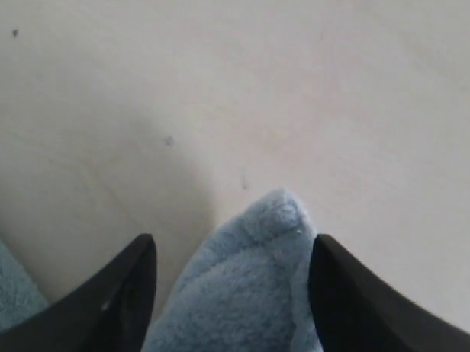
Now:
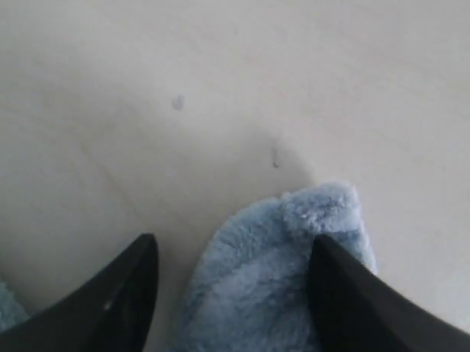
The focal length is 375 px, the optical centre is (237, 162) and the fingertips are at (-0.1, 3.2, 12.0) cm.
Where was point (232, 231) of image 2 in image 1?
[211, 237]
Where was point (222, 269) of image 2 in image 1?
[203, 267]
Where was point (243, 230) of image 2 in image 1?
[220, 238]
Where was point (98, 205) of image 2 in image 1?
[104, 216]
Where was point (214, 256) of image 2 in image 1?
[199, 258]
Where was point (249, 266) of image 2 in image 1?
[222, 264]
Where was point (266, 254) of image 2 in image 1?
[236, 255]
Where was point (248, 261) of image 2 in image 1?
[221, 261]
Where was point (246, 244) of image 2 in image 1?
[221, 248]
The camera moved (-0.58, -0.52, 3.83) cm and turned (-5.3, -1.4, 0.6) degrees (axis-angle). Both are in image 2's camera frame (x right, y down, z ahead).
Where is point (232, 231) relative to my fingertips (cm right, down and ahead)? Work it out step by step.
In image 1: (211, 237)
Lens distortion: small
Without the rotation = (211, 237) rotated by (5.3, 1.4, -0.6) degrees = (221, 202)
Disparity in y = 202 - 231 = -29 px
Pixels from centre = 202 - 162 = 40 px
Depth = (focal length * move down - pixels from centre * move ahead) / disparity = (375 * (-0.52) - 40 * 3.83) / (-29) = (-195 - 153.2) / (-29) = -348.2 / (-29) = 12.0 cm
Right of the camera = (x - centre x) * depth / focal length = (232 - 237) * 12.0 / 375 = -0.2 cm
Down from the camera = (y - centre y) * depth / focal length = (231 - 162) * 12.0 / 375 = 2.2 cm
From the fingertips = (right, down, depth) - fingertips = (-0.2, 2.2, 12.0) - (-0.1, 3.2, 12.0) = (-0.1, -1.0, 0.0) cm
Would the fingertips close on that exact spot? yes
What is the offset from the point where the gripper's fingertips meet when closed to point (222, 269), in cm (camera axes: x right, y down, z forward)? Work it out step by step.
In image 1: (203, 267)
Lens distortion: small
Without the rotation = (203, 267) rotated by (5.3, 1.4, -0.6) degrees = (214, 231)
Disparity in y = 231 - 269 = -38 px
Pixels from centre = 231 - 162 = 69 px
Depth = (focal length * move down - pixels from centre * move ahead) / disparity = (375 * (-0.52) - 69 * 3.83) / (-38) = (-195 - 264.27) / (-38) = -459.27 / (-38) = 12.1 cm
Right of the camera = (x - centre x) * depth / focal length = (222 - 237) * 12.1 / 375 = -0.5 cm
Down from the camera = (y - centre y) * depth / focal length = (269 - 162) * 12.1 / 375 = 3.5 cm
From the fingertips = (right, down, depth) - fingertips = (-0.5, 3.5, 12.1) - (-0.1, 3.2, 12.0) = (-0.4, 0.3, 0.1) cm
Would the fingertips close on that exact spot? yes
